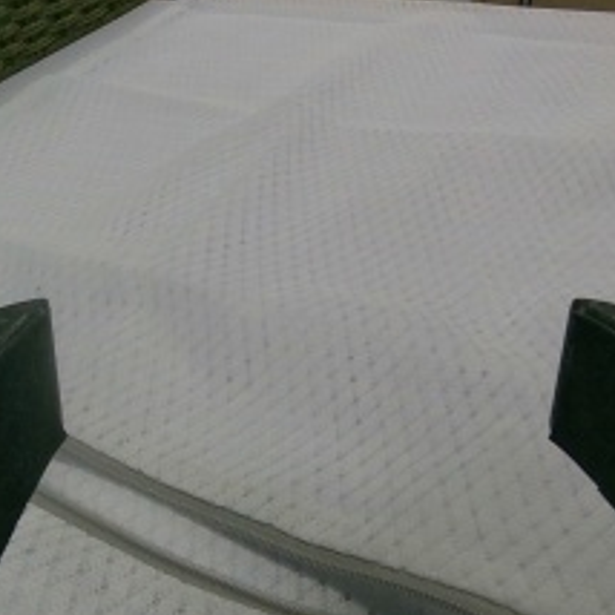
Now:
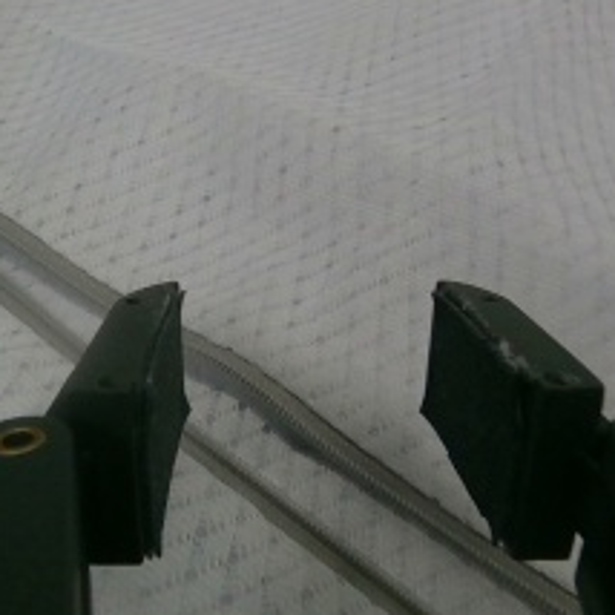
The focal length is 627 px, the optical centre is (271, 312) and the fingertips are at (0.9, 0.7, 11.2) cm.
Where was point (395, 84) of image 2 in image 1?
[144, 230]
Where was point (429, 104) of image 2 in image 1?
[168, 240]
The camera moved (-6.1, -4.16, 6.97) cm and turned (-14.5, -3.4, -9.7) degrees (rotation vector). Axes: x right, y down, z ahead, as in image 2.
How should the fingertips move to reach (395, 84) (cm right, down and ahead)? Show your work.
Same point in image 1: (144, 230)
Lens distortion: small
Corrected for the turn = (144, 230) rotated by (14.5, 3.4, 9.7) degrees = (205, 43)
Parallax in x = 205 - 395 = -190 px
Pixels from centre = 205 - 271 = -66 px
Depth = (focal length * move right - pixels from centre * move ahead) / parallax = (627 * (-6.1) - (-66) * 6.97) / (-190) = (-3824.7 - (-460.02)) / (-190) = -3364.68 / (-190) = 17.7 cm
Right of the camera = (x - centre x) * depth / focal length = (395 - 271) * 17.7 / 627 = 3.5 cm
Down from the camera = (y - centre y) * depth / focal length = (84 - 312) * 17.7 / 627 = -6.4 cm
From the fingertips = (right, down, depth) - fingertips = (3.5, -6.4, 17.7) - (0.9, 0.7, 11.2) = (2.6, -7.1, 6.5) cm
Between the fingers? no
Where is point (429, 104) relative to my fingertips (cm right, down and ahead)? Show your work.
Same point in image 1: (168, 240)
Lens distortion: small
Corrected for the turn = (168, 240) rotated by (14.5, 3.4, 9.7) degrees = (229, 58)
Parallax in x = 229 - 429 = -200 px
Pixels from centre = 229 - 271 = -42 px
Depth = (focal length * move right - pixels from centre * move ahead) / parallax = (627 * (-6.1) - (-42) * 6.97) / (-200) = (-3824.7 - (-292.74)) / (-200) = -3531.96 / (-200) = 17.7 cm
Right of the camera = (x - centre x) * depth / focal length = (429 - 271) * 17.7 / 627 = 4.5 cm
Down from the camera = (y - centre y) * depth / focal length = (104 - 312) * 17.7 / 627 = -5.9 cm
From the fingertips = (right, down, depth) - fingertips = (4.5, -5.9, 17.7) - (0.9, 0.7, 11.2) = (3.6, -6.6, 6.5) cm
Between the fingers? no
